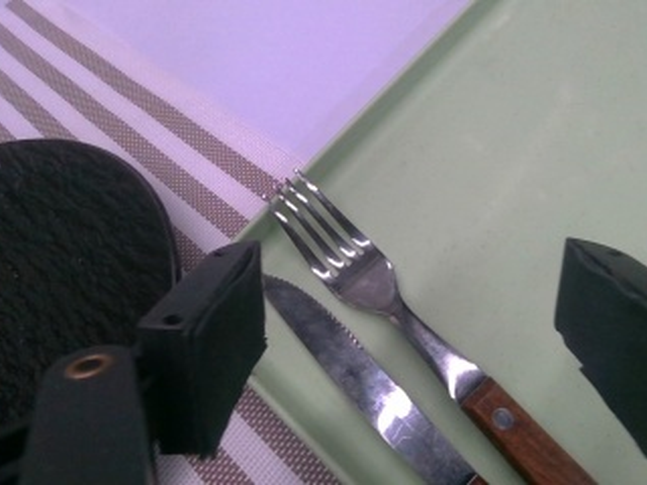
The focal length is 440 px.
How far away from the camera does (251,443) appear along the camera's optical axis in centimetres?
15.5

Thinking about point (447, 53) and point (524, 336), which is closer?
point (524, 336)

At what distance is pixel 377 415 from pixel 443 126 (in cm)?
12.4

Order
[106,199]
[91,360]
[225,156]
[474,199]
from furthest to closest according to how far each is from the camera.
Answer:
[225,156]
[106,199]
[474,199]
[91,360]

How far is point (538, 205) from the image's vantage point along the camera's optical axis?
16.3 cm

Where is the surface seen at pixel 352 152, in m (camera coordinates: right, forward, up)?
(0.013, 0.193, 0.040)

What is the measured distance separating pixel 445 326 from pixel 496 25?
0.155 m

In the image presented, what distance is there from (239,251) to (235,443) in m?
0.094

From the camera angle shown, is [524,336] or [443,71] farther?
[443,71]

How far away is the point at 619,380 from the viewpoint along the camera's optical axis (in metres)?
0.075

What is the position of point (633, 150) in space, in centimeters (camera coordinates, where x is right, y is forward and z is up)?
(12.4, 16.3, 3.7)

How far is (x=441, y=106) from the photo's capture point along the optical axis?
7.72 inches

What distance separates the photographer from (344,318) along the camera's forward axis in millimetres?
164

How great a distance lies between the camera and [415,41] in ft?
0.738

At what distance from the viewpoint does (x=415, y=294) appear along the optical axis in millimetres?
160

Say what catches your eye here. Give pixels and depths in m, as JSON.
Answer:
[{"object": "steel knife", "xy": [373, 389], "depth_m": 0.148}, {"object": "pale green tray", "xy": [585, 130], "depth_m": 0.172}, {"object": "fork", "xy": [362, 273], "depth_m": 0.169}]

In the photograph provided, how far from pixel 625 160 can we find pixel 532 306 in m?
0.073

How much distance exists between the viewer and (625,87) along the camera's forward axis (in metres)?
0.176
